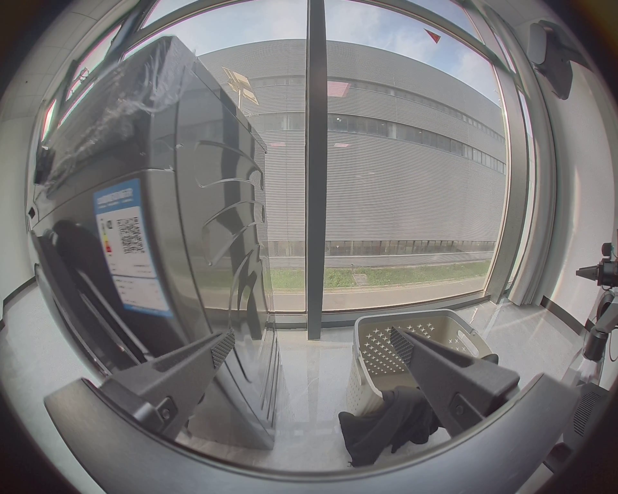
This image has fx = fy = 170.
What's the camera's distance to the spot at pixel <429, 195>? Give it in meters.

0.728 m

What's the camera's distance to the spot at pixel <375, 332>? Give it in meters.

0.463 m

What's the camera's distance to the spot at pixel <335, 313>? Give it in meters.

0.908 m

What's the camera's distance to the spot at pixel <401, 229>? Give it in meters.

0.781 m

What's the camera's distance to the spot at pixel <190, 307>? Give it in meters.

0.121 m

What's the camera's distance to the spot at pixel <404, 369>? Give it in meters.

0.522 m

